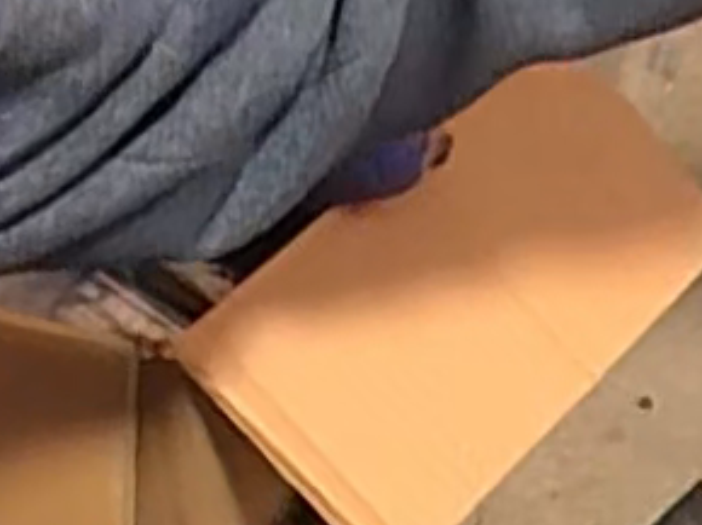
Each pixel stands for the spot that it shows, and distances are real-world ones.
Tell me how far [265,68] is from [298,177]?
38 mm

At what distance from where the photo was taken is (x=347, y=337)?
2.057 feet

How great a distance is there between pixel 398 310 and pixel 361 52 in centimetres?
30.9

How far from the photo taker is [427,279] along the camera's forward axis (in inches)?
25.30

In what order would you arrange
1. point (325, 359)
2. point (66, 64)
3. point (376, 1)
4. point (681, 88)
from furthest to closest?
point (681, 88) → point (325, 359) → point (376, 1) → point (66, 64)

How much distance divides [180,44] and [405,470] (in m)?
0.346

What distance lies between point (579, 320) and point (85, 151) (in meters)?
0.379

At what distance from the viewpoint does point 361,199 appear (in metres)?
0.636

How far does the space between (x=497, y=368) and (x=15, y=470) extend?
0.207 metres

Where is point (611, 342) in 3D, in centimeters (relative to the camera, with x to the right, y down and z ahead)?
(11.5, 3.5, 66.5)

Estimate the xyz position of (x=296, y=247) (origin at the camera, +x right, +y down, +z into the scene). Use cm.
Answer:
(-2.3, -0.6, 62.5)

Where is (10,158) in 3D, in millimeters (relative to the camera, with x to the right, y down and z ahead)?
(-70, -21, 311)

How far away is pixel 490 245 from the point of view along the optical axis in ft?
2.152

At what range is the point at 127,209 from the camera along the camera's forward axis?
1.095 feet

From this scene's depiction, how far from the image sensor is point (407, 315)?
0.638m

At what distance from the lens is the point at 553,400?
64.8 cm

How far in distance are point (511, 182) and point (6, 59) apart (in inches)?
15.90

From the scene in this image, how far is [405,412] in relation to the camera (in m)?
0.630

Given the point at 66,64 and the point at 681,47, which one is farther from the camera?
the point at 681,47

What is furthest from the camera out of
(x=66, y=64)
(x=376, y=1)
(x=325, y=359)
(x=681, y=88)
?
(x=681, y=88)

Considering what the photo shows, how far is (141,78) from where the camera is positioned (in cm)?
31.1

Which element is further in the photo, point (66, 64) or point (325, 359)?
point (325, 359)

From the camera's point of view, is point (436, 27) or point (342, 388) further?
point (342, 388)
